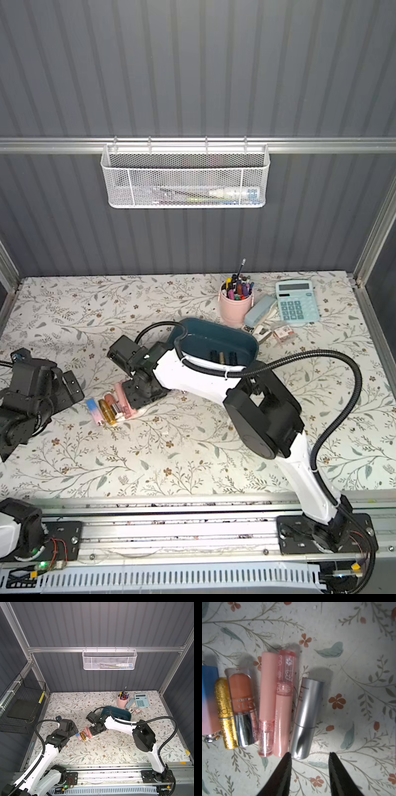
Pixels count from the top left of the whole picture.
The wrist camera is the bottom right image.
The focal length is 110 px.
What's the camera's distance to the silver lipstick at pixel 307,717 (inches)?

4.0

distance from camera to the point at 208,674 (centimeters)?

12.8

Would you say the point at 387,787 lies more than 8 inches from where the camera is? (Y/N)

N.

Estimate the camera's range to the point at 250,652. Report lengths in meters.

0.126

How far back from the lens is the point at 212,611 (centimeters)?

12.8

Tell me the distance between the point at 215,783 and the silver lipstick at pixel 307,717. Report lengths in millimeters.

168

